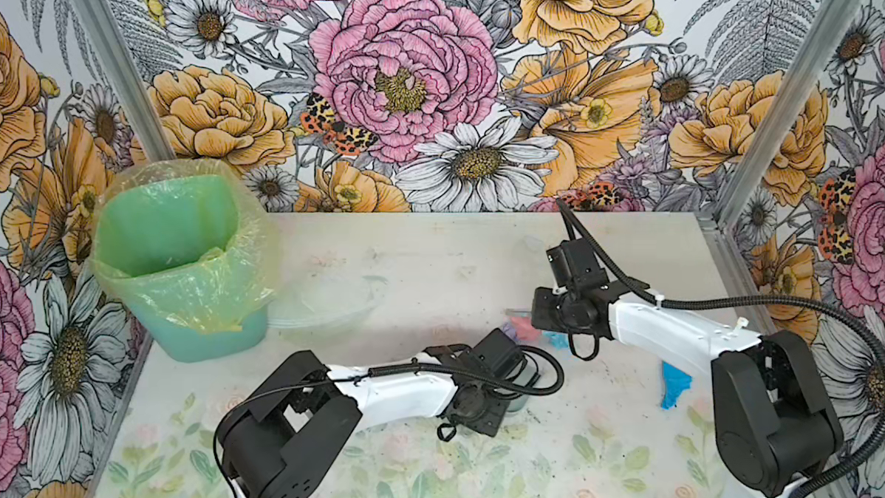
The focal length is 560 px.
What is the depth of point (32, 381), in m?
0.777
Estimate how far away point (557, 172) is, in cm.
118.5
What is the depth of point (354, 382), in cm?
54.8
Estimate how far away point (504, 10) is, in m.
0.931
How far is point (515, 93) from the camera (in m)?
1.042
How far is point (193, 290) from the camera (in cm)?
79.3
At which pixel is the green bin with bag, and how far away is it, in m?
(190, 246), 1.000 m
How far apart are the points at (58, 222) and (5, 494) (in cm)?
37.5
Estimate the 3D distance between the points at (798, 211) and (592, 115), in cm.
42.2
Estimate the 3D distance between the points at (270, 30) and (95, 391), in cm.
66.2
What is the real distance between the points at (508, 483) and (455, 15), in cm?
76.0
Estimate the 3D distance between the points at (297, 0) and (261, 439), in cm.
71.4
